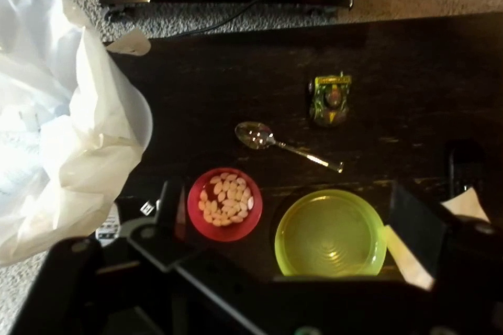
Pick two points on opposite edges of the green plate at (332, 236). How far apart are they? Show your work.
Actual span ≈ 18.1 cm
Opposite edges: (275, 233), (384, 233)
Apparent span = 384 - 275 = 109 px
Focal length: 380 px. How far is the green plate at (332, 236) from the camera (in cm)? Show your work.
Depth = focal length * actual span / apparent span = 380 * 18.1 / 109 = 63.1 cm
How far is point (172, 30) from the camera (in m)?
1.08
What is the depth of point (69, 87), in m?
0.43
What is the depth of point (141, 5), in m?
1.03
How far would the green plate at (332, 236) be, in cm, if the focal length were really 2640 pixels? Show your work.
Depth = focal length * actual span / apparent span = 2640 * 18.1 / 109 = 438.4 cm
